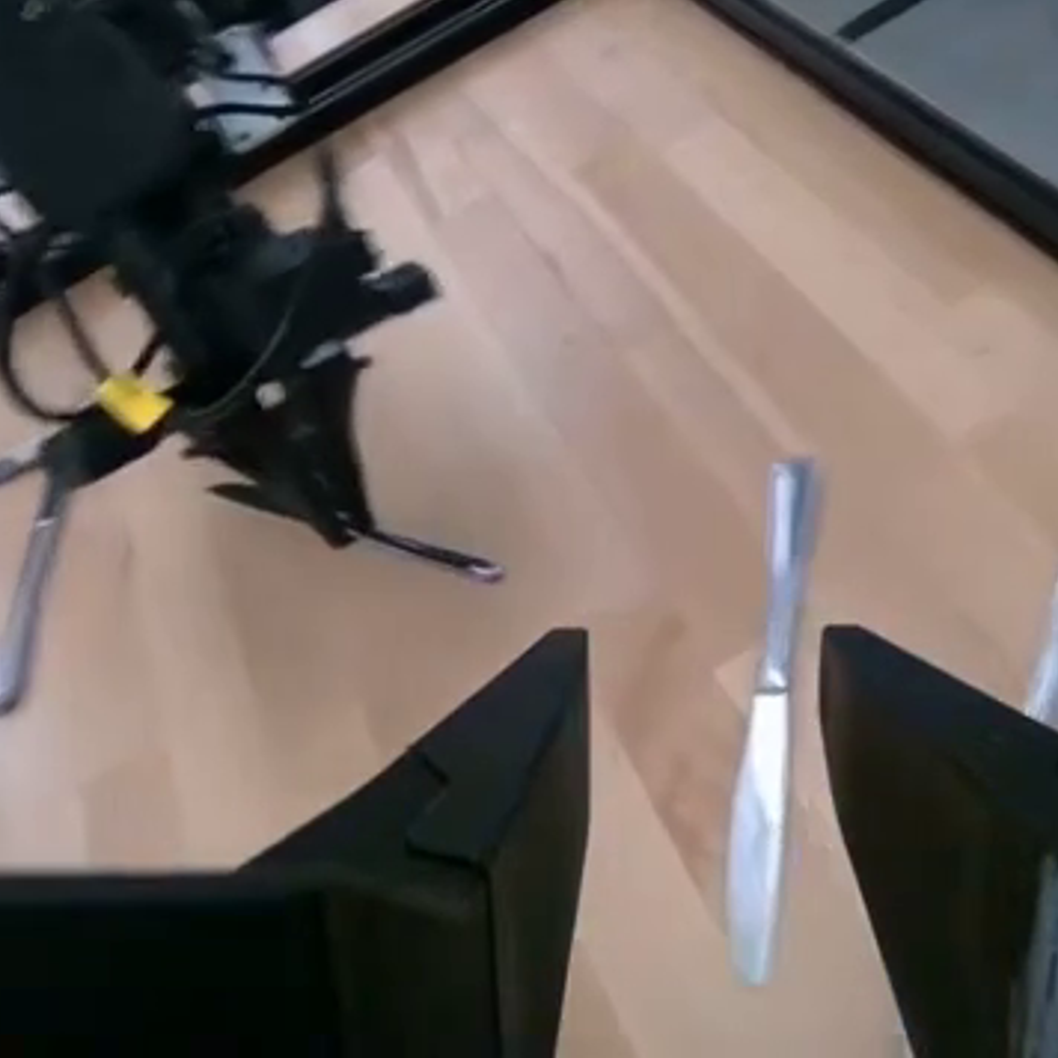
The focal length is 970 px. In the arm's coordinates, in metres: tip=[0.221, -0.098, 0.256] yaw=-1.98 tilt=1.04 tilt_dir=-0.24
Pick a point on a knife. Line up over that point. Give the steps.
Knife: at (768, 702)
Going straight down, the gripper lands at: (884, 1053)
Offset right in the picture: about -0.024 m
Offset up in the picture: about 0.121 m
Picture right, in the arm's axes = (cos(yaw), sin(yaw)) = (cos(-1.98), sin(-1.98)) = (-0.398, -0.917)
Picture up, in the arm's axes = (-sin(yaw), cos(yaw)) = (0.917, -0.398)
Move = offset right * picture right + offset up * picture up = -0.024 * (-0.398, -0.917) + 0.121 * (0.917, -0.398) = (0.121, -0.026) m
Goal = tip + move = (0.221, -0.098) + (0.121, -0.026) = (0.342, -0.124) m
Distance to move = sqrt(0.121^2 + (-0.026)^2) = 0.124 m
Lined up already (within 0.02 m)? 0.124 >= 0.02, so no
